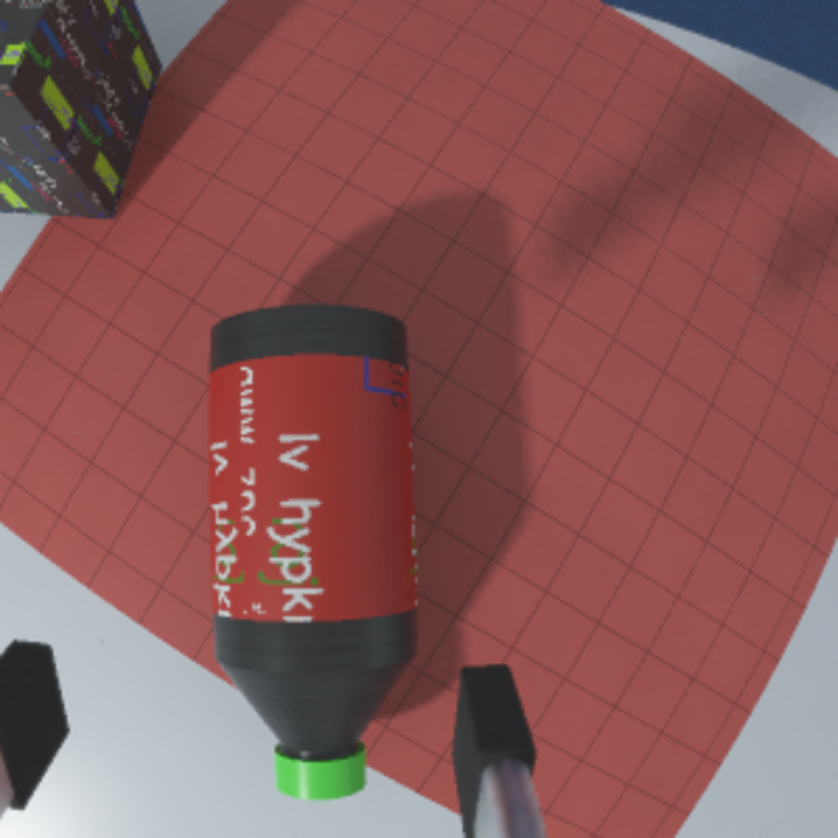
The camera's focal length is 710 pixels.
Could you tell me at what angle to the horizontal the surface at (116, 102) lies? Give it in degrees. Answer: about 90 deg
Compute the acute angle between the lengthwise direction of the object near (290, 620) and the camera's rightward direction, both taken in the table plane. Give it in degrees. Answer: about 88 deg
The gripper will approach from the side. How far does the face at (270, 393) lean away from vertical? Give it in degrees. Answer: about 74 deg
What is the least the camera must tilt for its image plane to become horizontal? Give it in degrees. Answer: about 10 deg
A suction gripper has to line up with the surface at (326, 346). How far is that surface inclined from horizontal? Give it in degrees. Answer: about 13 deg
